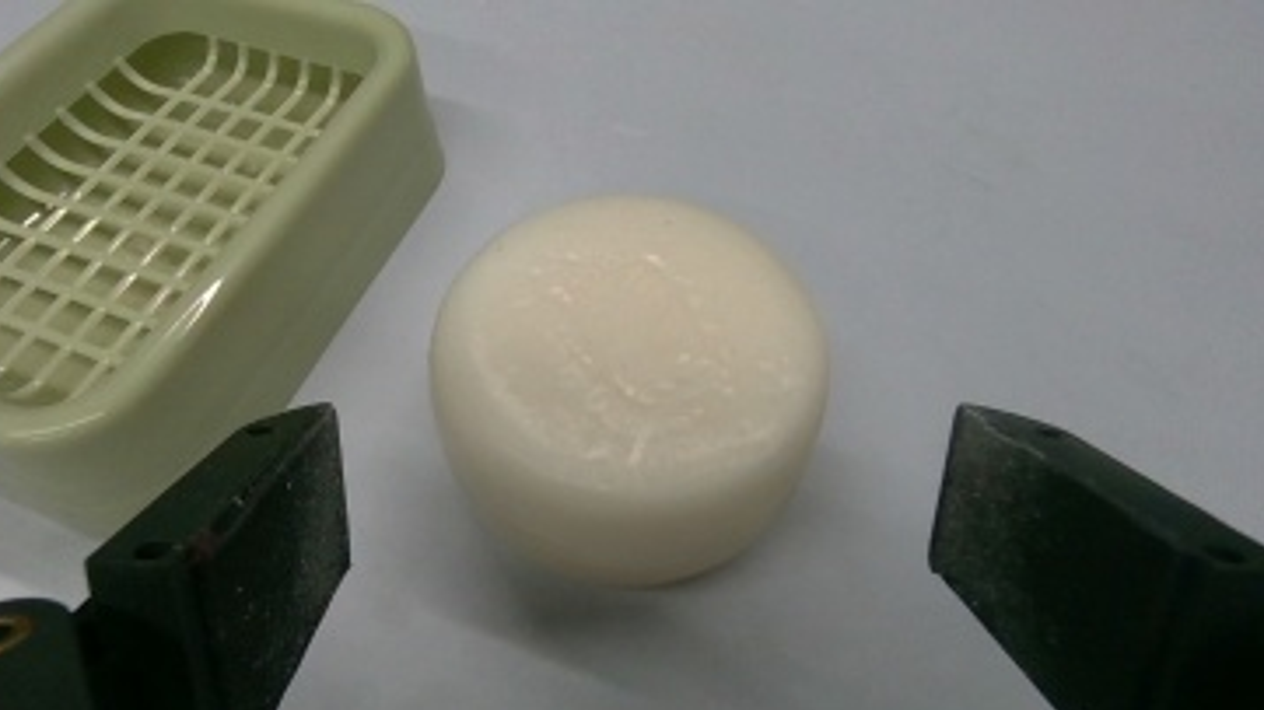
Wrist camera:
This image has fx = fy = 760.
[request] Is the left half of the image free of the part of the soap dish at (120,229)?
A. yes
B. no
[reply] B
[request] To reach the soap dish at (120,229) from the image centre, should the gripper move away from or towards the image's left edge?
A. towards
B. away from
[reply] A
